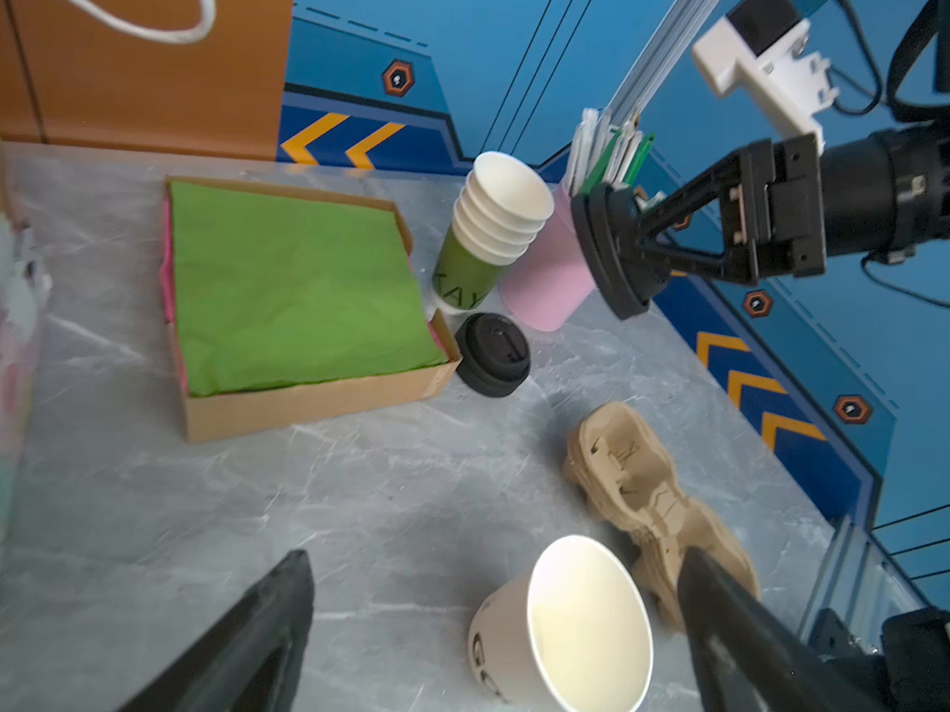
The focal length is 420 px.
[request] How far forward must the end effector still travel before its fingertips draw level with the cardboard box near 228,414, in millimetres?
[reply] about 170 millimetres
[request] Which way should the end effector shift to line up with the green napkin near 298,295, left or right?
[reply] left
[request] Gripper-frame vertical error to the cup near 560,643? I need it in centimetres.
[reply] down: 23.8 centimetres
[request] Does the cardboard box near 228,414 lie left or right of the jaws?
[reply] left
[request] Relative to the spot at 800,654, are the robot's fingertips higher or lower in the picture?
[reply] higher
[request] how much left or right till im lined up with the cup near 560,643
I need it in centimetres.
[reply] right: 4.4 centimetres
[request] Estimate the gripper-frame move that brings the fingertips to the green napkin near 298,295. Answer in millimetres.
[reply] left: 168 millimetres, down: 44 millimetres, forward: 264 millimetres
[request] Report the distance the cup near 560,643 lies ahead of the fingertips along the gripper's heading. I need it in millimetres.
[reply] about 115 millimetres
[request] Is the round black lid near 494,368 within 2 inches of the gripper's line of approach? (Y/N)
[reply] N
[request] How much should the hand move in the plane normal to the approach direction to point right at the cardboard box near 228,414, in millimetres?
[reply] left: 185 millimetres, down: 87 millimetres
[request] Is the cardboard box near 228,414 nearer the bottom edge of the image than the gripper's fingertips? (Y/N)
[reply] N
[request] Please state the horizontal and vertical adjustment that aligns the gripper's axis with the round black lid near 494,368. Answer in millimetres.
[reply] left: 6 millimetres, down: 137 millimetres
